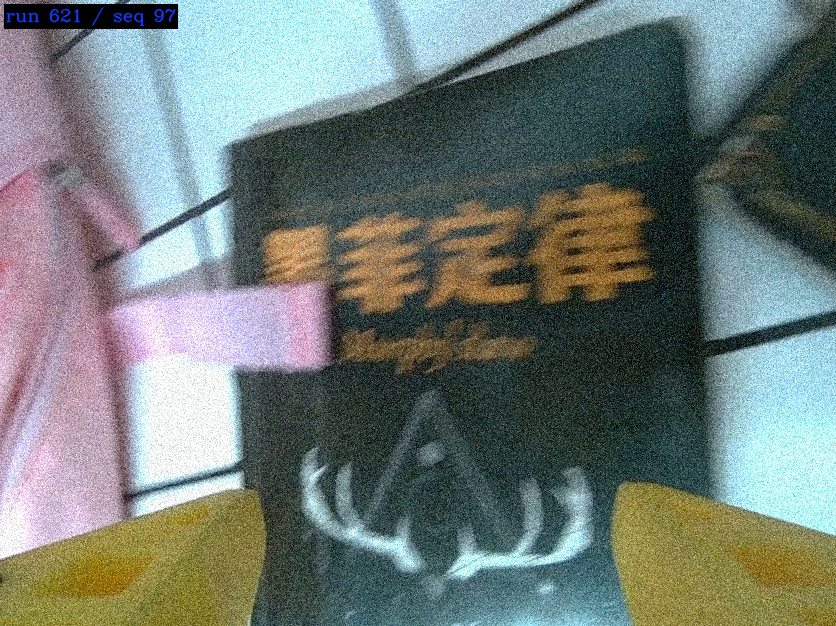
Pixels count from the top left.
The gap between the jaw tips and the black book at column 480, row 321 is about 6.4 cm.
